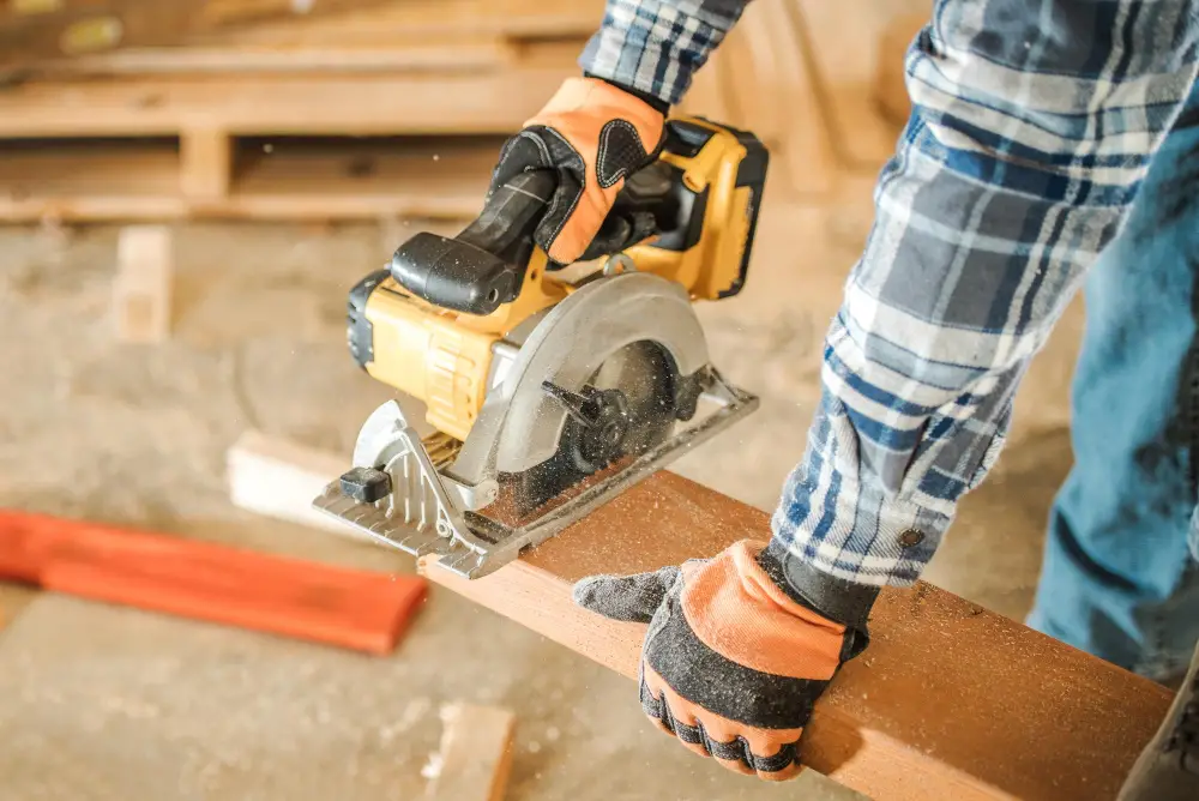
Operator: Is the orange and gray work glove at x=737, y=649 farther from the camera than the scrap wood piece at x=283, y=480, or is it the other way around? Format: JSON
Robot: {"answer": "scrap wood piece"}
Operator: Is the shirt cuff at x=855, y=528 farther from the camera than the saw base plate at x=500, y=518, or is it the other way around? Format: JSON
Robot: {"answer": "saw base plate"}
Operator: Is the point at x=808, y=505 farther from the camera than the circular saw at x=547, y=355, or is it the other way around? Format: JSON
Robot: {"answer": "circular saw at x=547, y=355"}
